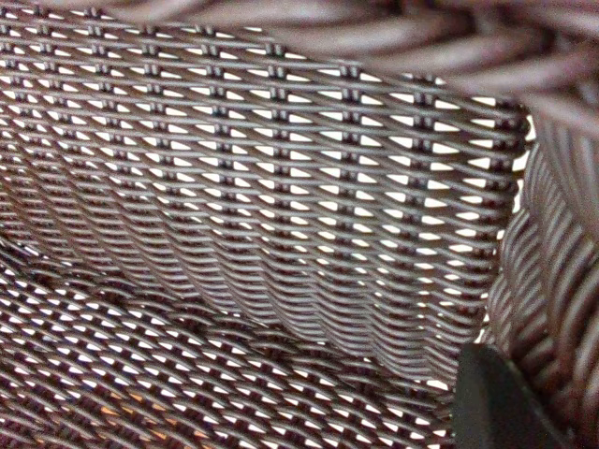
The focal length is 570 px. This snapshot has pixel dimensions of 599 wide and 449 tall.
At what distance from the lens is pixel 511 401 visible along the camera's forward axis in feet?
0.323

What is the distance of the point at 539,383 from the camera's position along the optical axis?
0.395 ft

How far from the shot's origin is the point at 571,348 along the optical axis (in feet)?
0.365

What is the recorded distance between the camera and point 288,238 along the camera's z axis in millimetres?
224

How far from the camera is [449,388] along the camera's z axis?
0.781 feet
